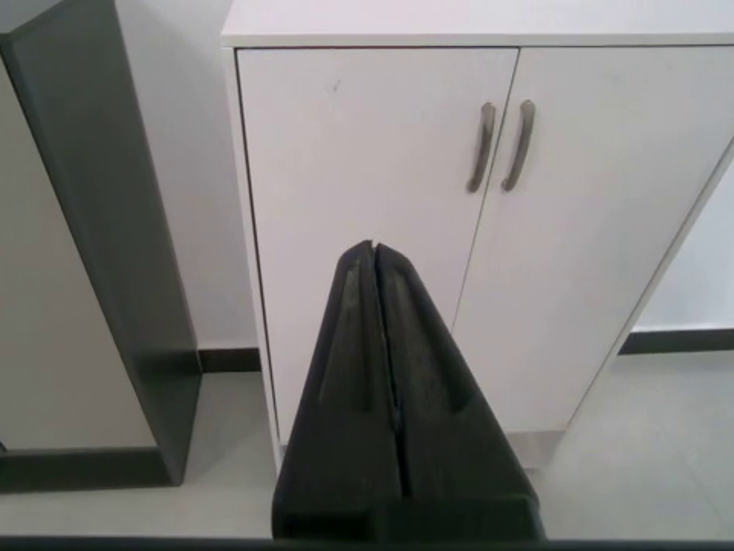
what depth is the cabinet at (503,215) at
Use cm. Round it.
55
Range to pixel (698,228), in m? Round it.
1.00
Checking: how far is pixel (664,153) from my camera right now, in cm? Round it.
52
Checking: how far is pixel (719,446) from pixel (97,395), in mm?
1120
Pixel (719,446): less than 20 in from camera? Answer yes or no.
No
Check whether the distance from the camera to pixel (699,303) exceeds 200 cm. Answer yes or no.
No
